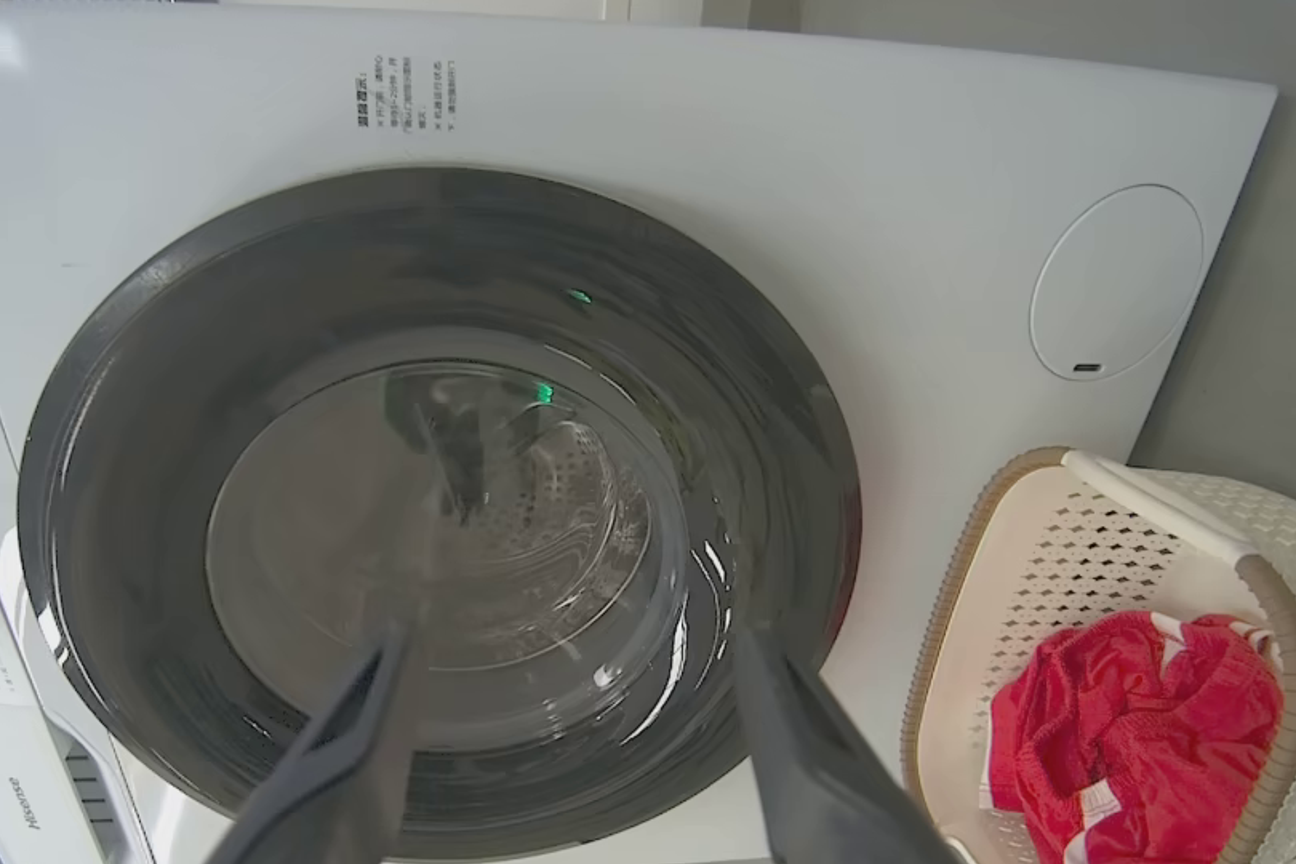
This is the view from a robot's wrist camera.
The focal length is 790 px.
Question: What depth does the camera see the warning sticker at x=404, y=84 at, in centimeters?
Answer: Estimated at 35.6 centimeters.

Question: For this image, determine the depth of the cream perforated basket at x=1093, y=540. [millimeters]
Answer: 473 millimeters from the camera.

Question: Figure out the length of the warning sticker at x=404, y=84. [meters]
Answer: 0.047 meters or so.

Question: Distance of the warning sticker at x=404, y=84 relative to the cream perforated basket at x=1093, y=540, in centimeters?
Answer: It's about 46.4 centimeters.

